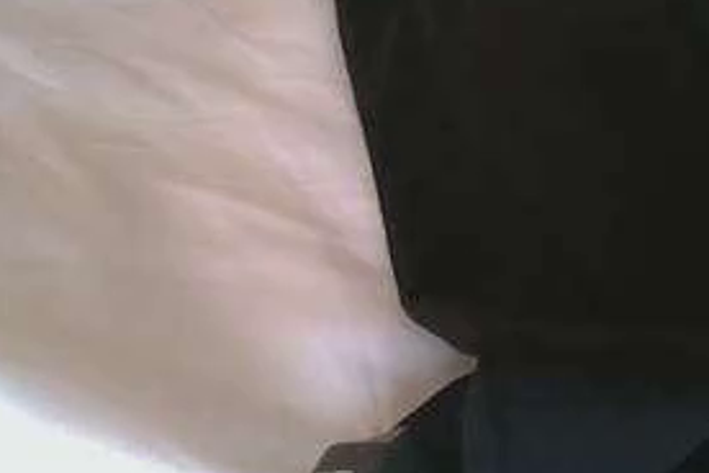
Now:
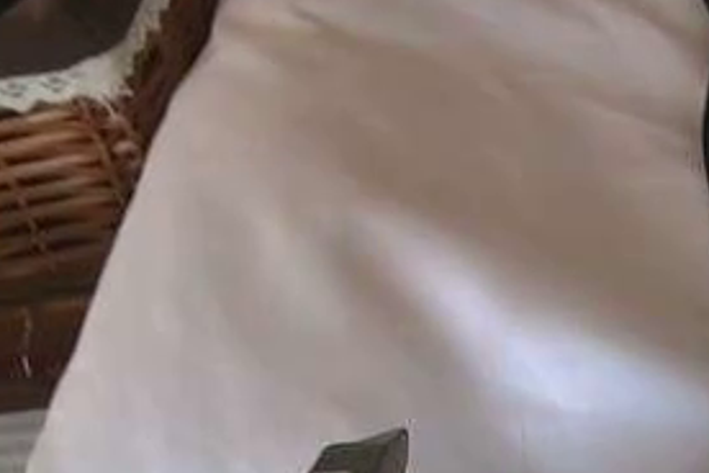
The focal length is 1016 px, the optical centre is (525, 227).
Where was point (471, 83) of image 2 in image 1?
[24, 154]
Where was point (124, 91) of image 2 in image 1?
out of view
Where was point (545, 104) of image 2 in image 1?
[117, 179]
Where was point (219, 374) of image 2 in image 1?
out of view
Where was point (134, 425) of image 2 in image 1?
out of view
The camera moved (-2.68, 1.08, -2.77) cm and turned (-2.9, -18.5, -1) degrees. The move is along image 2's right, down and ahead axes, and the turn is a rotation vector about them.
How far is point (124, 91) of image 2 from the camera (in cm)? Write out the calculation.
Same point in image 1: out of view, so can't triangulate
Depth: about 40.0 cm
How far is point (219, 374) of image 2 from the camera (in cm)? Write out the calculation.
Same point in image 1: out of view, so can't triangulate
Depth: about 25.9 cm
